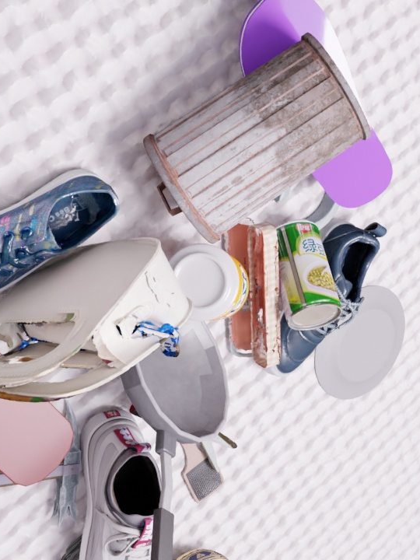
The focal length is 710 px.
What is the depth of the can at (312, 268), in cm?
86.2
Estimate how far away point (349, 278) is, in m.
0.882
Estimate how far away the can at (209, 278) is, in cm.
77.9
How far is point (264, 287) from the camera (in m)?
0.845
